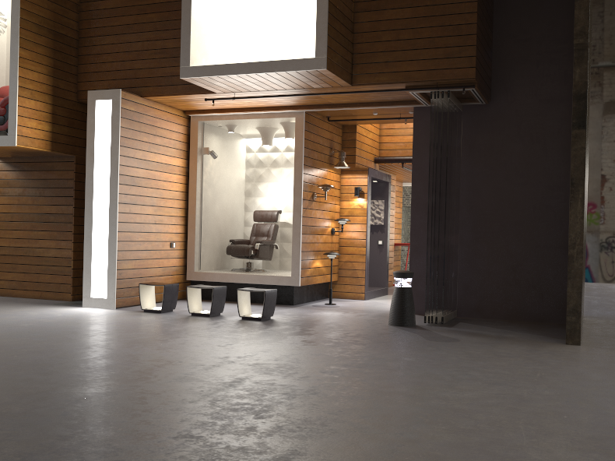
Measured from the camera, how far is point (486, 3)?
9077 mm

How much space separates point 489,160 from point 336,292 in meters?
3.87

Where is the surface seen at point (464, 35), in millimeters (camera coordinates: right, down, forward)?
(1931, -2400, 8448)

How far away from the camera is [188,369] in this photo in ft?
18.3

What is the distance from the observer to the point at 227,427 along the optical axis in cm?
394

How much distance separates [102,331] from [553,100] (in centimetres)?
654

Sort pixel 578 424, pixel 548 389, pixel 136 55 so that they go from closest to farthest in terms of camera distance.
pixel 578 424
pixel 548 389
pixel 136 55

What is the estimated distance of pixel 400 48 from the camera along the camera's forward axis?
873 cm

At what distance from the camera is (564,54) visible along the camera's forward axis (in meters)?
9.29

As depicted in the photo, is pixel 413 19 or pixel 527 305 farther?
pixel 527 305

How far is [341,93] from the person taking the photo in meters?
9.11

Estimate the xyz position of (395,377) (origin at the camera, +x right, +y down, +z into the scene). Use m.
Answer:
(0.70, 1.16, 5.44)

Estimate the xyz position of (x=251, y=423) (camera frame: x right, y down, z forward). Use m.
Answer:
(-0.32, 1.13, 4.04)

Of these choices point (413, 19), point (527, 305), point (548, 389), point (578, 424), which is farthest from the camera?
point (527, 305)

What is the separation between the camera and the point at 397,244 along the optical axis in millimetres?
16109

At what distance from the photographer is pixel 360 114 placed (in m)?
11.0

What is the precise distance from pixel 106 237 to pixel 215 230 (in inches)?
94.8

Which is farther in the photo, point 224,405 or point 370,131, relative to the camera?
point 370,131

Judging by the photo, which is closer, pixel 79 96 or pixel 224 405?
pixel 224 405

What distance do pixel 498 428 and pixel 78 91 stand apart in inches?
345

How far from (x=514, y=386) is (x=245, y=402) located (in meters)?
2.08

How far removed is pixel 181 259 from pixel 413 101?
4496 mm

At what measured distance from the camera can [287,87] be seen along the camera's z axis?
30.2 ft
